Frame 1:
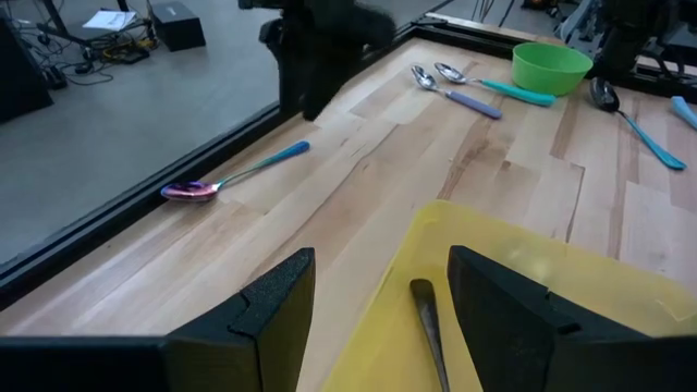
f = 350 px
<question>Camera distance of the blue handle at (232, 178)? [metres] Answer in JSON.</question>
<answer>{"value_m": 0.388}</answer>
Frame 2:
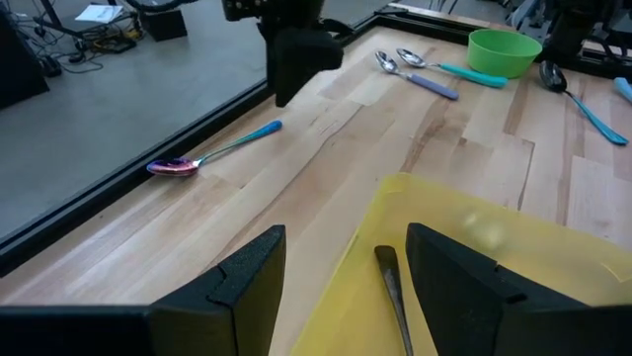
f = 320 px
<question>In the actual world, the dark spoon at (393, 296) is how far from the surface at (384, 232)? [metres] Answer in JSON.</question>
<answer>{"value_m": 0.066}</answer>
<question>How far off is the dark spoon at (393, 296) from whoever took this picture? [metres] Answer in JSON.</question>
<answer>{"value_m": 0.262}</answer>
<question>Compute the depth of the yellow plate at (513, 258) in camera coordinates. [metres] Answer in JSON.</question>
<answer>{"value_m": 0.292}</answer>
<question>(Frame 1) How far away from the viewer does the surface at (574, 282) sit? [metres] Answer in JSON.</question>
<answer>{"value_m": 0.303}</answer>
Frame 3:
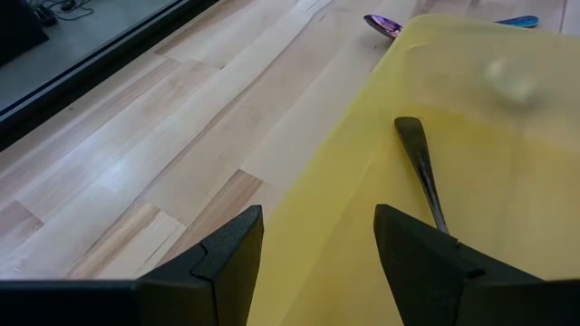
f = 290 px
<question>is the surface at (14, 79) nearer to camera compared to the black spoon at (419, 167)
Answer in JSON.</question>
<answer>{"value": false}</answer>
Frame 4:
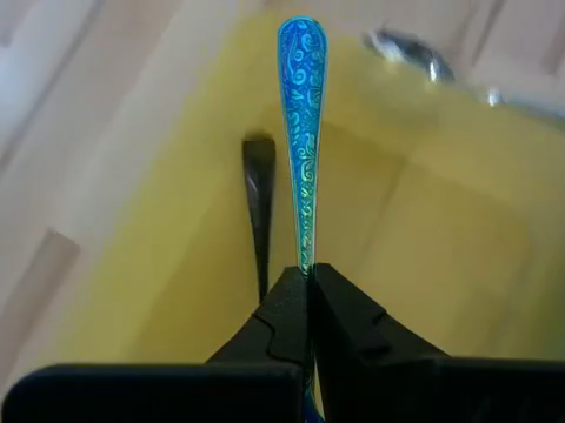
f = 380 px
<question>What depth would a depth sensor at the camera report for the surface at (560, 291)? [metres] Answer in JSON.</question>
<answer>{"value_m": 0.201}</answer>
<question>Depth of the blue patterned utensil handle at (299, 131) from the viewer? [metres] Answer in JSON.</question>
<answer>{"value_m": 0.115}</answer>
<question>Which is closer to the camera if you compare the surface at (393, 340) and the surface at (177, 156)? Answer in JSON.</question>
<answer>{"value": "surface at (393, 340)"}</answer>
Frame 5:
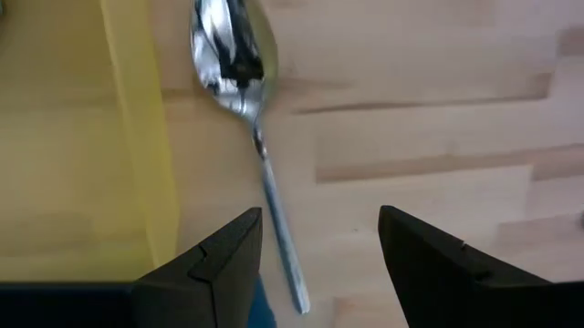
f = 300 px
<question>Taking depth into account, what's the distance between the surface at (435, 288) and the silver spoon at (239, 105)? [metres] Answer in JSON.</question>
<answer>{"value_m": 0.117}</answer>
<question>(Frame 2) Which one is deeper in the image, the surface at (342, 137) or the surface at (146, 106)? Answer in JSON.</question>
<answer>{"value": "surface at (146, 106)"}</answer>
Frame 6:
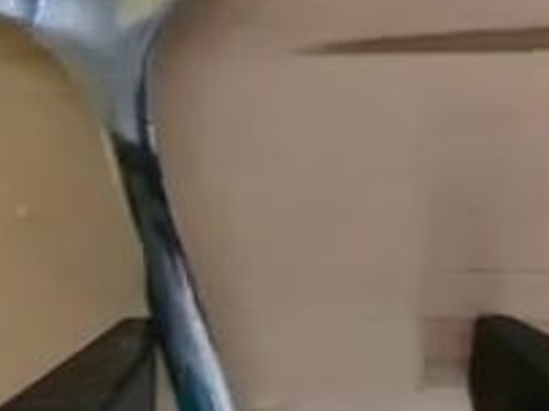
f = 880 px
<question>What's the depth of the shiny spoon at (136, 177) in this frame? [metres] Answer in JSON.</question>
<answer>{"value_m": 0.097}</answer>
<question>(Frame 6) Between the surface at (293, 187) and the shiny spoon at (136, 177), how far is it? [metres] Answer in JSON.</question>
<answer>{"value_m": 0.018}</answer>
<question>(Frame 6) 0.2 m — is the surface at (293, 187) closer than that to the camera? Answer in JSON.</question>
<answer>{"value": true}</answer>
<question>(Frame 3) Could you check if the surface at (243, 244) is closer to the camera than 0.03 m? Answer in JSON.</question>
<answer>{"value": false}</answer>
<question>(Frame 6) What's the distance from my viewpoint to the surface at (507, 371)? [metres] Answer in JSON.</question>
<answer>{"value_m": 0.096}</answer>
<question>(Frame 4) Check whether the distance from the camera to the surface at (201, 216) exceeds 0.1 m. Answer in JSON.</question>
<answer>{"value": true}</answer>
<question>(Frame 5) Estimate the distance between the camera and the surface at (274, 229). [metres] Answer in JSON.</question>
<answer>{"value_m": 0.186}</answer>
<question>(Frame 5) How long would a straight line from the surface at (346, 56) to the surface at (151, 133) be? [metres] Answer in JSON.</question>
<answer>{"value_m": 0.112}</answer>
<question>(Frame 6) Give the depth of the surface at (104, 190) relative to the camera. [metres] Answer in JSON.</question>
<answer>{"value_m": 0.101}</answer>
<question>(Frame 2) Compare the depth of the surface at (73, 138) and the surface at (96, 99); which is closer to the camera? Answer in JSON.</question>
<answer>{"value": "surface at (73, 138)"}</answer>
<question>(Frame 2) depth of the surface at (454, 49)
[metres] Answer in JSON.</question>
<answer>{"value_m": 0.631}</answer>
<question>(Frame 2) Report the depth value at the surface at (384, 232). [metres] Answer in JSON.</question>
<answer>{"value_m": 0.311}</answer>
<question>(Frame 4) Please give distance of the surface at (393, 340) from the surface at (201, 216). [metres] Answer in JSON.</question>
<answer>{"value_m": 0.161}</answer>
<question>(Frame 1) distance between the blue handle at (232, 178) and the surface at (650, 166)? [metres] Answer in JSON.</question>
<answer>{"value_m": 0.503}</answer>
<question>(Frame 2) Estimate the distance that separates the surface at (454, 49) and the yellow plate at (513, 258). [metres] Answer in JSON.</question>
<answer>{"value_m": 0.482}</answer>
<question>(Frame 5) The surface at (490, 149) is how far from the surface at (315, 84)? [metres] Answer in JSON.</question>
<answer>{"value_m": 0.128}</answer>
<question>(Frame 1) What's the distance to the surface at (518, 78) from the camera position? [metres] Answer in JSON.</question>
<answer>{"value_m": 0.569}</answer>
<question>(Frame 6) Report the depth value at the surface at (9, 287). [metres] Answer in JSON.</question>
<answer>{"value_m": 0.107}</answer>
